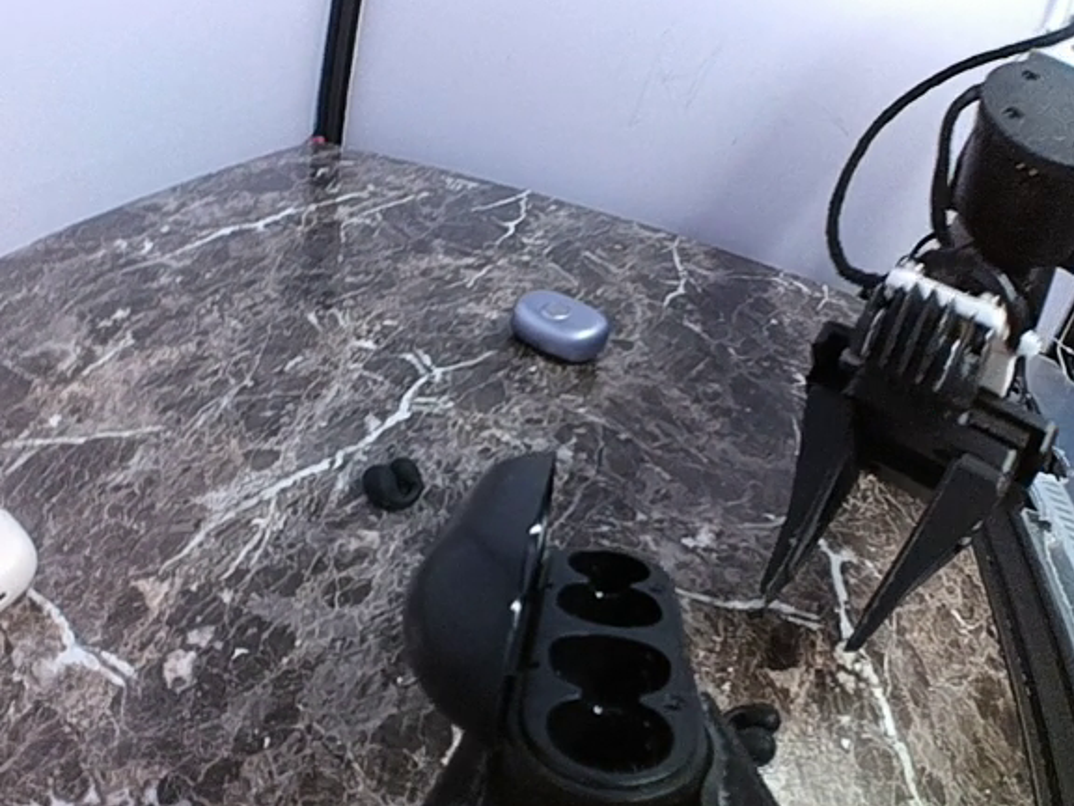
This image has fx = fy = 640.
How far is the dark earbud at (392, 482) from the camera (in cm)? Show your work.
Physical size ≈ 1.9 cm
Edge pixels: (387, 465), (400, 508)
Size in pixels = sqrt((400 - 387)^2 + (508 - 465)^2) = 45 px
Distance = focal length * physical size / size in pixels = 640 * 1.9 / 45 = 27.0 cm
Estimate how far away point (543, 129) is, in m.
0.730
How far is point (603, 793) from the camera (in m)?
0.057
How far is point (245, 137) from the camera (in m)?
0.632
